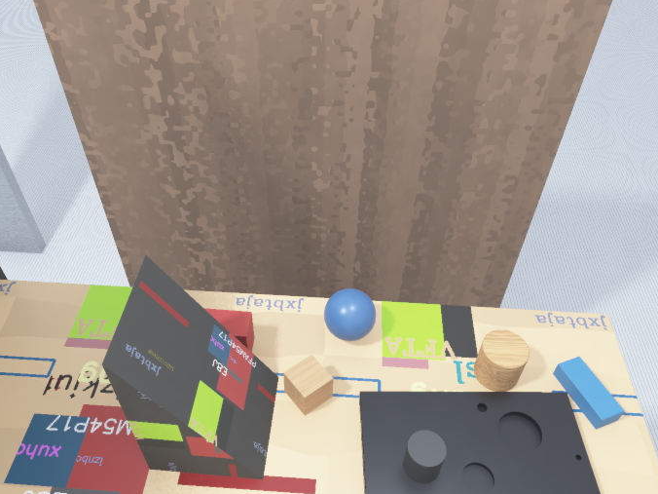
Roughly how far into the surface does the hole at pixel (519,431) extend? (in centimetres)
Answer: approximately 0.7 centimeters
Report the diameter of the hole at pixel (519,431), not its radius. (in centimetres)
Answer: approximately 4.2 centimeters
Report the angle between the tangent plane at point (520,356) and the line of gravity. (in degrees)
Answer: approximately 90 degrees
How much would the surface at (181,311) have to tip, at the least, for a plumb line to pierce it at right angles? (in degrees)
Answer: approximately 59 degrees
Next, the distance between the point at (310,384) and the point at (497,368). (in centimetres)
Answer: approximately 18.5 centimeters
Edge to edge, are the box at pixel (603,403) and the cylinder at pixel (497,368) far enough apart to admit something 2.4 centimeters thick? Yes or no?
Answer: yes
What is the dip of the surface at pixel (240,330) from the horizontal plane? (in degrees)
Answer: approximately 2 degrees
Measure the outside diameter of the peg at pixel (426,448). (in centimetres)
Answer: approximately 3.4 centimeters
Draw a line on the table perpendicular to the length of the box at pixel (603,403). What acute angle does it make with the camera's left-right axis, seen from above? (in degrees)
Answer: approximately 23 degrees
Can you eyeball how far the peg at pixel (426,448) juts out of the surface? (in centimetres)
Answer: approximately 3.5 centimeters
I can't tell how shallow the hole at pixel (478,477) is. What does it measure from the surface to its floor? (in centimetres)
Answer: approximately 0.5 centimeters
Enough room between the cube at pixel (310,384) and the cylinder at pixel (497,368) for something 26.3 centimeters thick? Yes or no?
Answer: no
